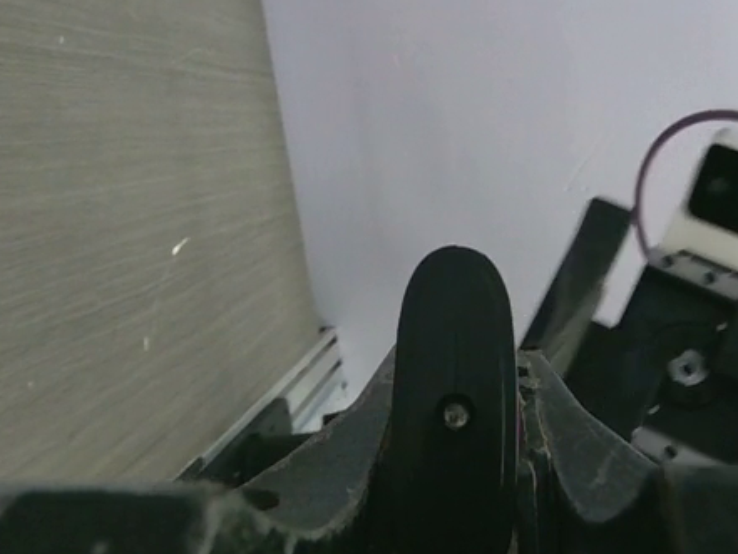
Question: How far from the camera would you say the spot at pixel x=248, y=278 is? Use m.
Answer: 0.682 metres

Question: Between the spot at pixel x=395, y=188 and the spot at pixel x=538, y=414, what's closest to the camera?
Answer: the spot at pixel x=538, y=414

Question: Give the 3D distance separating the spot at pixel x=22, y=350 and the spot at pixel x=395, y=188. Use m.
Answer: 0.516 metres

Question: So how far is the spot at pixel x=215, y=203 from the spot at pixel x=563, y=141? Use m.
Answer: 0.397 metres

Question: Is it the spot at pixel x=22, y=350 or the spot at pixel x=563, y=141 that's farther from the camera?
Answer: the spot at pixel x=563, y=141

Question: How far is the spot at pixel x=248, y=278 located from the spot at pixel x=538, y=414? Use m.
Answer: 0.598 metres

Question: Estimate how far from the lens the spot at pixel x=405, y=129 is. Use m.
Answer: 0.833 metres

Question: is the spot at pixel x=215, y=203 further away than 0.4 metres from cam
Answer: yes

